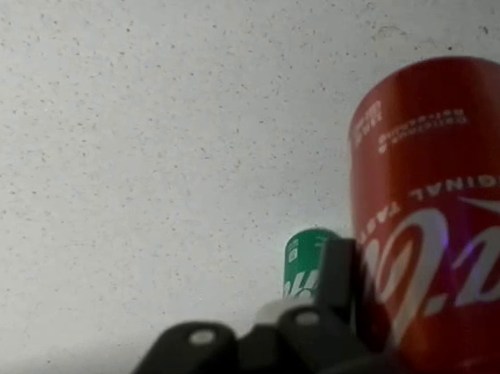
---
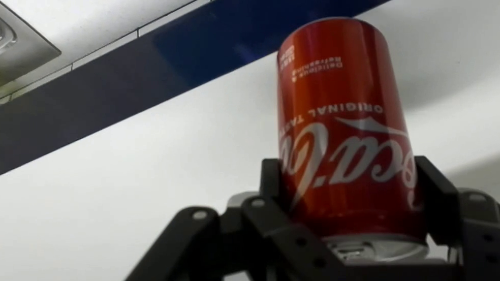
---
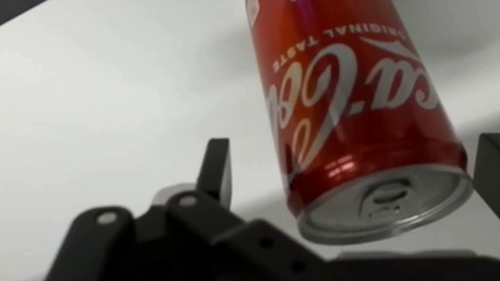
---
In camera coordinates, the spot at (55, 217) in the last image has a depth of 338 mm.
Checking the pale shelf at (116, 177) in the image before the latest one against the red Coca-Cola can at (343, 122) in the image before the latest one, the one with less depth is the red Coca-Cola can.
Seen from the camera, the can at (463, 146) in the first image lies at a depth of 146 mm.
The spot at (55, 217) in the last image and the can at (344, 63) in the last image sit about 268 mm from each other.
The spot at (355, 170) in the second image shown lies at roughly 130 mm from the camera.
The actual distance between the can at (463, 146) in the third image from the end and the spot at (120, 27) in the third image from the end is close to 400 mm.
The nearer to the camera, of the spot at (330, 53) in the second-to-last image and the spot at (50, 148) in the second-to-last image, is the spot at (330, 53) in the second-to-last image.
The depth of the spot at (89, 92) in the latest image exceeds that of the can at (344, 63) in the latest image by 79 mm.
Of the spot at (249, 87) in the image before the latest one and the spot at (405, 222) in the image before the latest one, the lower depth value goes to the spot at (405, 222) in the image before the latest one.
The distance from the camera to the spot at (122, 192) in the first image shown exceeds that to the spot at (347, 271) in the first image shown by 449 mm.
